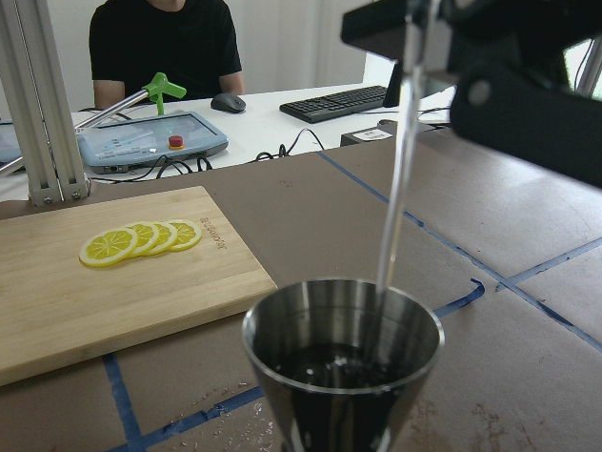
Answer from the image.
(1) Give me the range from the camera to the surface at column 30, row 18.
Solution: Roughly 45.9 cm
(2) Which sits closer to the camera, the surface at column 211, row 268 or the surface at column 451, row 147, in this frame?
Solution: The surface at column 211, row 268
(3) the depth at the surface at column 309, row 237?
Solution: Roughly 54.0 cm
(4) Which is nearest the camera out of the surface at column 46, row 197 and the surface at column 492, row 103?
Solution: The surface at column 492, row 103
